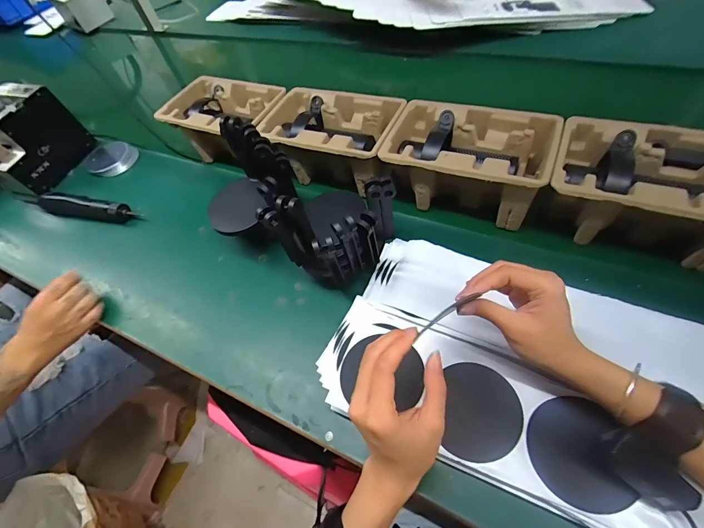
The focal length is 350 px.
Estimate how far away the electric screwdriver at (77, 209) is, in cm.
66.8
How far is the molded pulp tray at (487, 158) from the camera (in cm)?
52.1
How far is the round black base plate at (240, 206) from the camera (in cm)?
52.9
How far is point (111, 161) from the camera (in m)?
0.752
